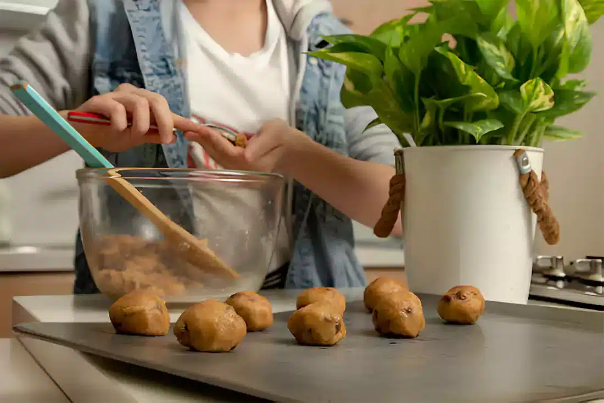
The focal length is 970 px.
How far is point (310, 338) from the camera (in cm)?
79.4
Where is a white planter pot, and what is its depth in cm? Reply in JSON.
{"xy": [468, 220], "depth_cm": 106.6}
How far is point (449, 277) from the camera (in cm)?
107.4
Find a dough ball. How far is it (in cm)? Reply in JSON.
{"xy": [210, 327], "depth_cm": 76.1}
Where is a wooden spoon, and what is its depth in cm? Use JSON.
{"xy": [124, 187], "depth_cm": 96.3}
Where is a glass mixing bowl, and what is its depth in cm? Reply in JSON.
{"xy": [193, 208], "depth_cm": 98.2}
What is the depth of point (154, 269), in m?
0.973
